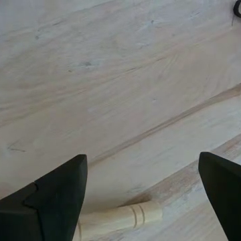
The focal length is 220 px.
In this picture, the trowel handle near column 120, row 216 is left of the gripper or right?
Left

how far ahead of the gripper tips is the trowel handle near column 120, row 216 along its axis
A rough figure will do.
3 cm

